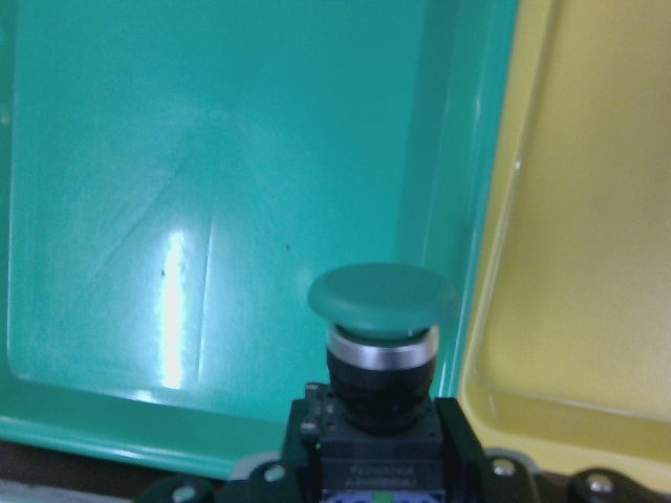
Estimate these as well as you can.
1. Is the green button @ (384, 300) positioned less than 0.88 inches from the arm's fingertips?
no
